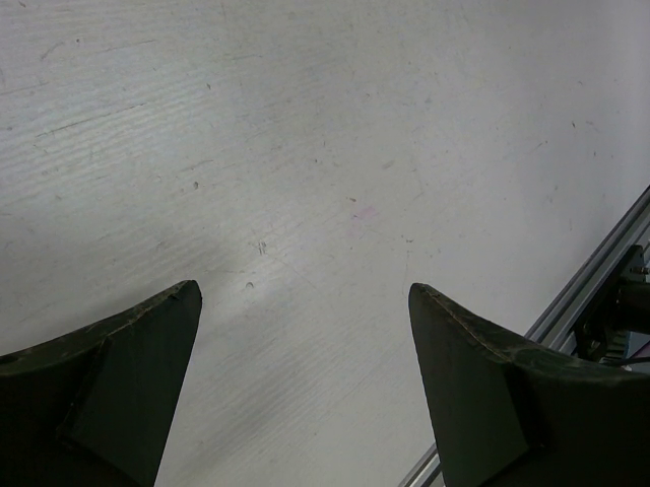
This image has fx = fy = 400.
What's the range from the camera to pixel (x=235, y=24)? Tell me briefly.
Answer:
18.7 centimetres or so.
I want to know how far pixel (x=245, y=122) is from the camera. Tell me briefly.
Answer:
Depth: 19.3 centimetres.
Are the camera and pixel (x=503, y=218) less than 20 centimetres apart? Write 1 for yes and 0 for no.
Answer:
0
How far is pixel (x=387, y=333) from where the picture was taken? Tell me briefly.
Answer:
It's about 26.2 centimetres away.
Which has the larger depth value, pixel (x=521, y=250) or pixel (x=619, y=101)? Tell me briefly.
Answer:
Pixel (x=619, y=101) is further away.
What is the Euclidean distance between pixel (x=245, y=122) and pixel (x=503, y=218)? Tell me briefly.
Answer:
~24.3 centimetres
